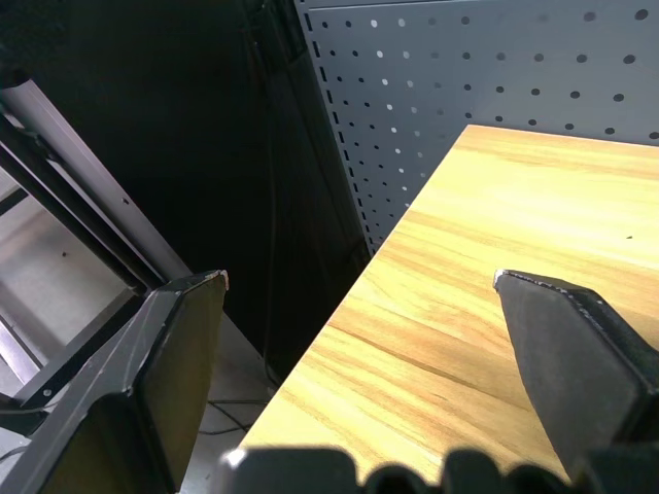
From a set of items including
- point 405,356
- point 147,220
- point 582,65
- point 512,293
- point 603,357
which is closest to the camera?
point 603,357

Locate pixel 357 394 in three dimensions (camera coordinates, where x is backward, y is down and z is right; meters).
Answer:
(-0.205, 0.073, 0.014)

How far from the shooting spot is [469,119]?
1.221ft

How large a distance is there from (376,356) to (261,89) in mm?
447

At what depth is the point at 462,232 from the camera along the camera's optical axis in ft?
0.88

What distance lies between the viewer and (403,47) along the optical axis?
0.37 metres

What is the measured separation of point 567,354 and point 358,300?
0.575 ft

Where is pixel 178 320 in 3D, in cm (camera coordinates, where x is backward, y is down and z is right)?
(-7.3, 1.3, -2.7)

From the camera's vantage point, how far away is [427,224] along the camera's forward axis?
0.28 m

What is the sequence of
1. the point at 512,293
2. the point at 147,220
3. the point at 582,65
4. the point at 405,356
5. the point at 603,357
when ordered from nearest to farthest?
the point at 603,357, the point at 512,293, the point at 405,356, the point at 582,65, the point at 147,220

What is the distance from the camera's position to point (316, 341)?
0.769 feet

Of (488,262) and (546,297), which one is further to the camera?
(488,262)

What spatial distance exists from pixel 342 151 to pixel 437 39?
0.24 m

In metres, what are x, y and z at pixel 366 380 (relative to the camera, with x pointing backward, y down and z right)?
(-0.210, 0.068, 0.019)

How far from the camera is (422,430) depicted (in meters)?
0.18

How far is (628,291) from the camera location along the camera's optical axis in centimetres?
21.0

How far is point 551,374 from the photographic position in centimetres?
8.1

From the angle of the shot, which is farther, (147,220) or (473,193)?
(147,220)

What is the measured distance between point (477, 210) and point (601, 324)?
0.22 m

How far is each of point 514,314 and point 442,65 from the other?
31.7cm

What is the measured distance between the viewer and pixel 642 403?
0.06 meters

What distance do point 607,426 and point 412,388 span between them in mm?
140

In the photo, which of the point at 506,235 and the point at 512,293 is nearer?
the point at 512,293
